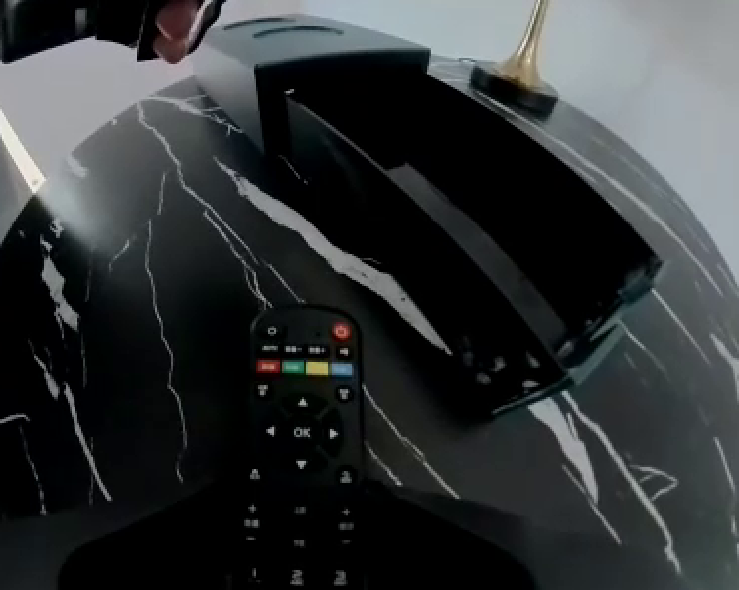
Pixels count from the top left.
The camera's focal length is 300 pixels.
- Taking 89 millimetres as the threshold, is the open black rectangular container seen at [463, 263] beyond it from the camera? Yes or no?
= Yes.
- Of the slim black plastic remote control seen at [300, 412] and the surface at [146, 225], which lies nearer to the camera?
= slim black plastic remote control seen at [300, 412]
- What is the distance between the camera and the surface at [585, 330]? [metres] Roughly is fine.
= 0.16
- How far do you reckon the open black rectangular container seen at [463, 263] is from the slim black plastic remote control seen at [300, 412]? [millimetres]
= 82
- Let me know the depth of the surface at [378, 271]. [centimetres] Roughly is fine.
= 17
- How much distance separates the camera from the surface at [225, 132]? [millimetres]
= 239
